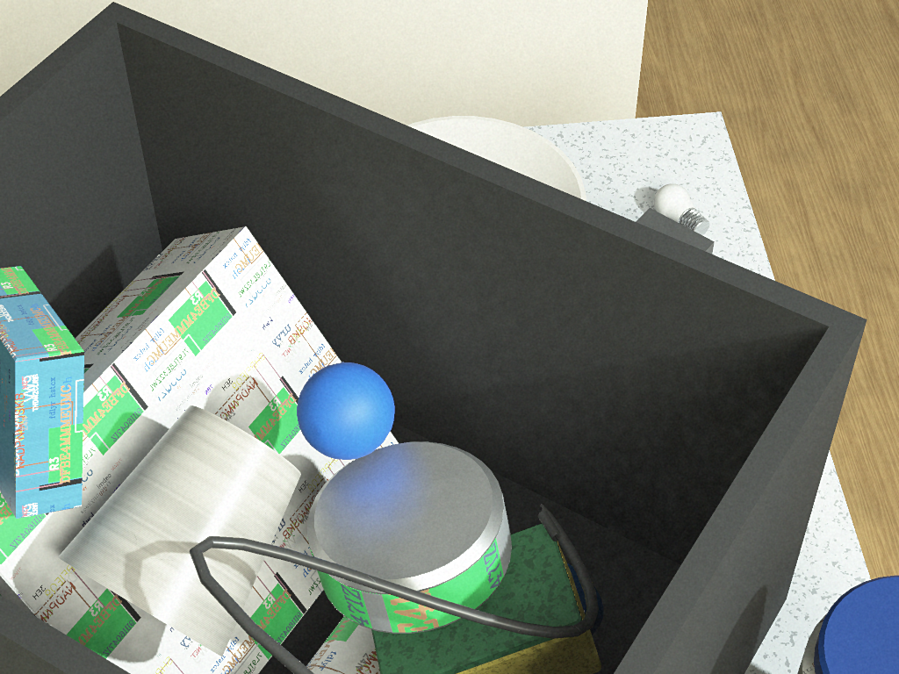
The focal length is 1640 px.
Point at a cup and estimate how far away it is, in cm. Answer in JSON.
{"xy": [179, 514], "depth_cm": 66.5}
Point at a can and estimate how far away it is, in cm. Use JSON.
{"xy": [411, 534], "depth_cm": 68.5}
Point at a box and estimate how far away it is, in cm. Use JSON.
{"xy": [38, 402], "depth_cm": 64.8}
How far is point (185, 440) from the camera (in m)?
0.68
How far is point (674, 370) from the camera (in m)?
0.75
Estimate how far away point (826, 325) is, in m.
0.68
